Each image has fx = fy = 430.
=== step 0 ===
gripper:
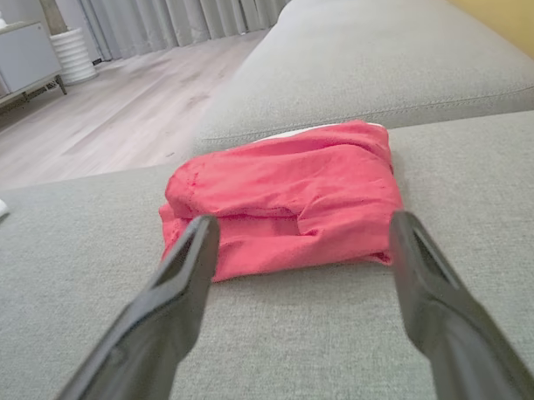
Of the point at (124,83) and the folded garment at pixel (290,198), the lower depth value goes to the folded garment at pixel (290,198).
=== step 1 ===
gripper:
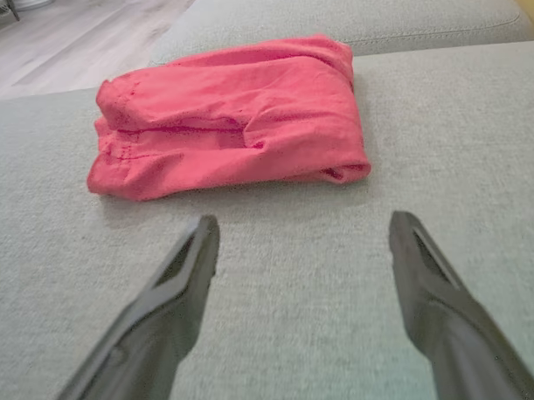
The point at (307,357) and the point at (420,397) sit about 0.041m from each other.
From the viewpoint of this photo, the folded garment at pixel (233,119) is 0.221m away.
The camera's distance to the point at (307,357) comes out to 0.159m.
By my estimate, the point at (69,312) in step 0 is 0.281m from the camera.
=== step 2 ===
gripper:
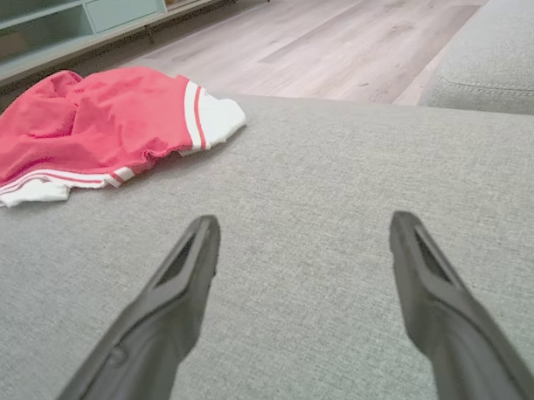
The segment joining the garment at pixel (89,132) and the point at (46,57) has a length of 1.787m.
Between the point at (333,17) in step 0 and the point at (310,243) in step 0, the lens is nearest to the point at (310,243) in step 0.
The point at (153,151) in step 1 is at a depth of 0.238m.
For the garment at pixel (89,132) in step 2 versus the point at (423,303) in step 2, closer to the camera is the point at (423,303) in step 2.
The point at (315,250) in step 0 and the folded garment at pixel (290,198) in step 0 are 0.036m apart.
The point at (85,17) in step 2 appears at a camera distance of 2.010m.
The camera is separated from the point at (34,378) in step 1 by 0.176m.
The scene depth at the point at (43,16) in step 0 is 3.330m.
